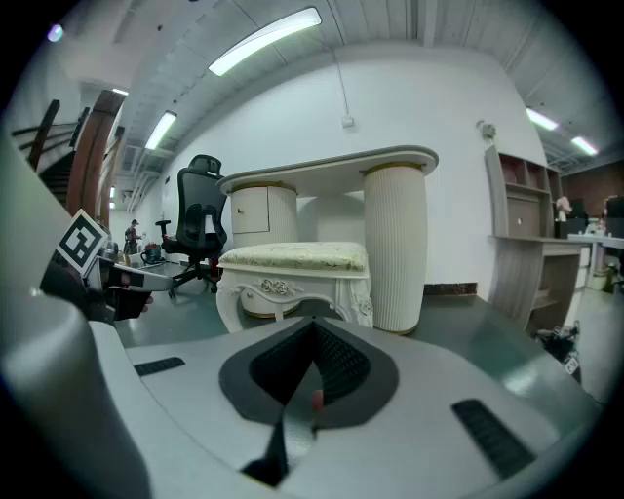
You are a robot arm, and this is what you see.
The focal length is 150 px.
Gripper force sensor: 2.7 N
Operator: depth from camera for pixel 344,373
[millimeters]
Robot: 70
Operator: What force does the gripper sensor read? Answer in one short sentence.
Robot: The gripper force sensor reads 2.7 N.
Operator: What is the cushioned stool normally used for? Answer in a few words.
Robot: Sitting on
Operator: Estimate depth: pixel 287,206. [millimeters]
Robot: 757
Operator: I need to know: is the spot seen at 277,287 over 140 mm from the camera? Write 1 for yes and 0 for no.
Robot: 1
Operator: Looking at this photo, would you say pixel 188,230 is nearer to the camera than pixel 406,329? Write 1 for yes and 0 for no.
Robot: 0
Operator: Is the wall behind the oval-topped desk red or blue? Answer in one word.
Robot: White
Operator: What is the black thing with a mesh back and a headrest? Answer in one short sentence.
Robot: It is an office chair.
